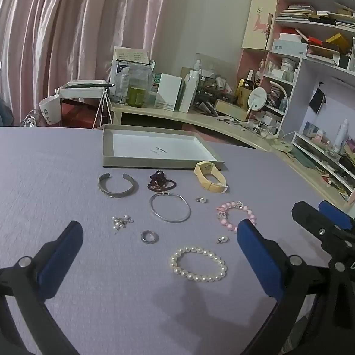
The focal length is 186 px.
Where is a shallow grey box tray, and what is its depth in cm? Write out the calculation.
Position in the image: (155, 139)
Opposite edges: (102, 146), (213, 149)
Span in pixels = √((213 − 102)² + (149 − 146)²) = 111 px
Physical span ≈ 30.6 cm
Depth = focal length × physical span / span in pixels = 186 × 30.6 / 111 = 51.3 cm
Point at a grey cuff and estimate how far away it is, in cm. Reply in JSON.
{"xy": [117, 185], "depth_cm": 33.9}
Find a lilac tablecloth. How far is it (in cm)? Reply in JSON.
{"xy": [11, 185], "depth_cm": 26.5}
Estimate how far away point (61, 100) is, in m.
0.67
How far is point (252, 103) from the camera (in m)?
1.06
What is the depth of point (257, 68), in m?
1.21
